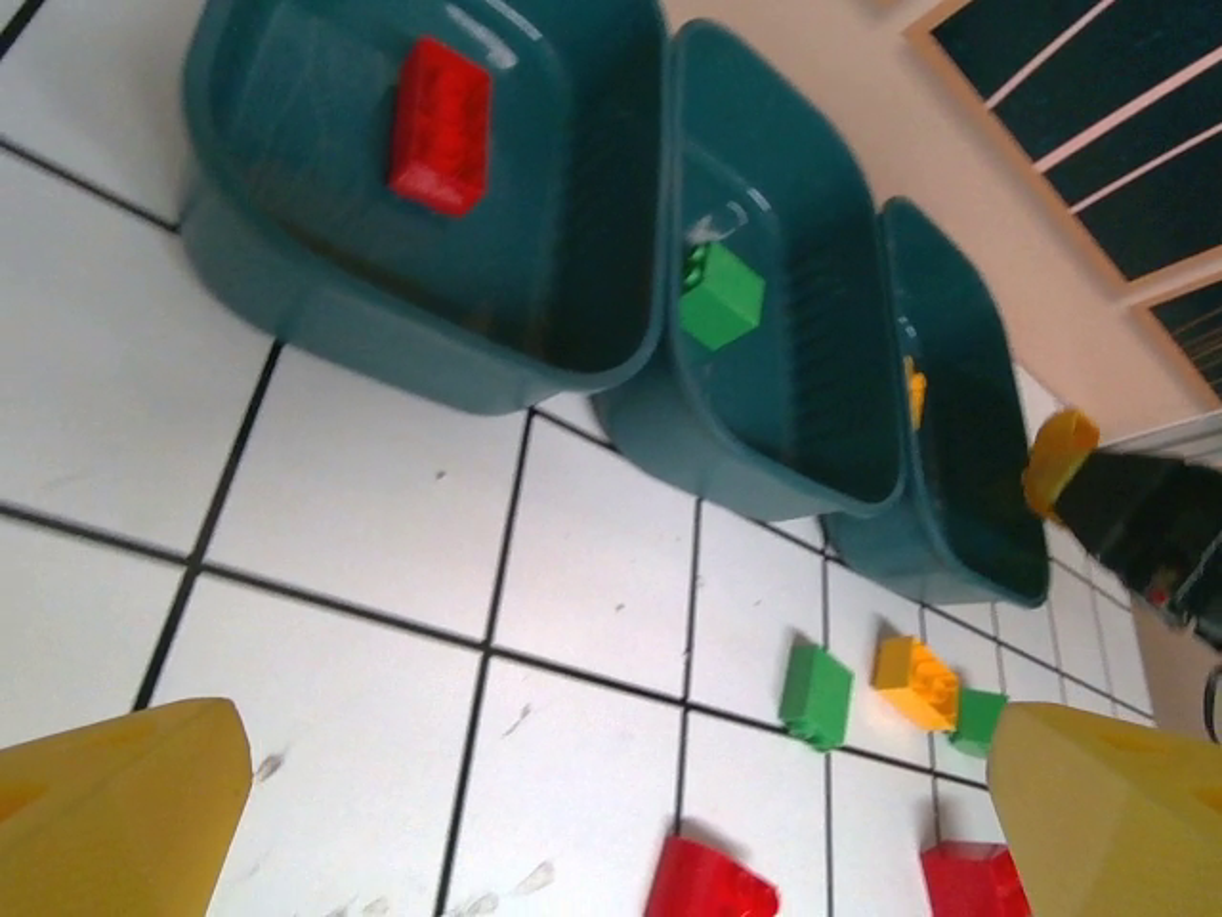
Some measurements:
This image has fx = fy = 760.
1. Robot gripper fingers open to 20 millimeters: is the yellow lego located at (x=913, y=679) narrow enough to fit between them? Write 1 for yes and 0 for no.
0
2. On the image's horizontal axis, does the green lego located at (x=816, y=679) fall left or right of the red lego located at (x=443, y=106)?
right
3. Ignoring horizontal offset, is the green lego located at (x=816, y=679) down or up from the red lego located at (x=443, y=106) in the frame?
down
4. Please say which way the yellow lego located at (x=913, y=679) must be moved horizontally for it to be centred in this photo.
left
